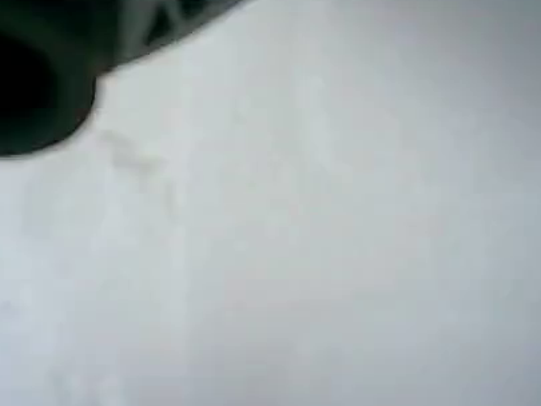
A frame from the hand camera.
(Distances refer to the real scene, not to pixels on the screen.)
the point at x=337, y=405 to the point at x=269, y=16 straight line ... 0.15m
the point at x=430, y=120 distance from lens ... 0.22m
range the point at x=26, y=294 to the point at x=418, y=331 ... 0.15m
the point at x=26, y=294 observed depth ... 0.21m
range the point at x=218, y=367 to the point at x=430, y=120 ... 0.12m
